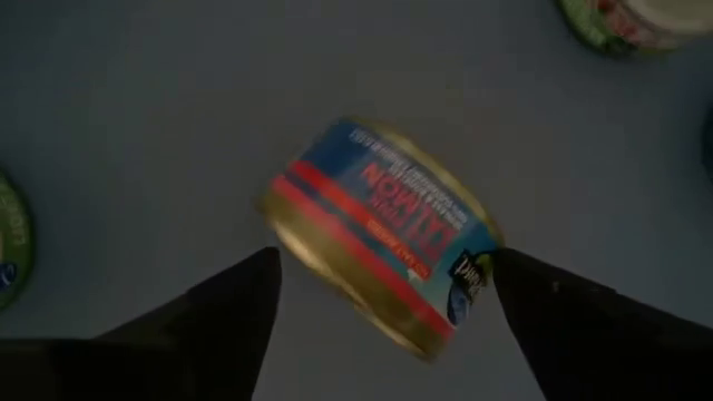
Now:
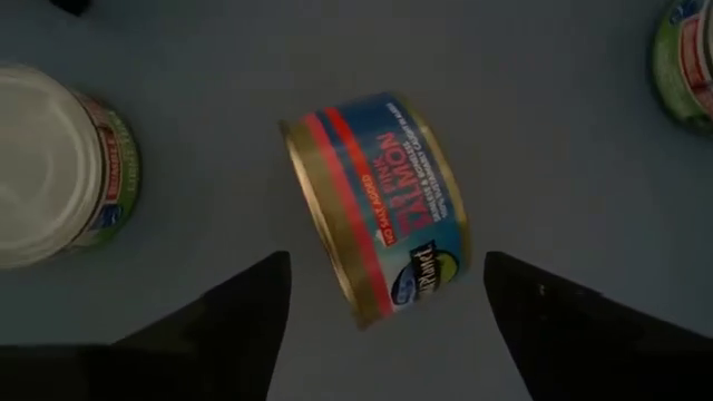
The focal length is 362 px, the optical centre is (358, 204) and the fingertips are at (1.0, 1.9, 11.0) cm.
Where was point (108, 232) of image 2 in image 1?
[5, 297]
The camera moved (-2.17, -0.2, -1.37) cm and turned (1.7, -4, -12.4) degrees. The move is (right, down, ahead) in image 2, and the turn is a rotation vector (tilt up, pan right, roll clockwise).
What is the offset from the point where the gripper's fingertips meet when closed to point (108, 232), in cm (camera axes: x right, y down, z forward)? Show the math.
Match in image 1: (5, 297)
Lens distortion: small
Corrected for the turn = (5, 297) rotated by (-1.7, 4, 12.4) degrees = (38, 231)
Shift in x = 38 - 108 = -70 px
Pixels from centre = 38 - 358 = -320 px
Depth = (focal length * move right - pixels from centre * move ahead) / shift = (362 * (-2.17) - (-320) * (-1.37)) / (-70) = (-785.54 - 438.4) / (-70) = -1223.94 / (-70) = 17.5 cm
Right of the camera ~ -12.3 cm
Down from the camera ~ 1.4 cm
From the fingertips = (right, down, depth) - fingertips = (-12.3, 1.4, 17.5) - (1.0, 1.9, 11.0) = (-13.3, -0.5, 6.5) cm
Between the fingers? no
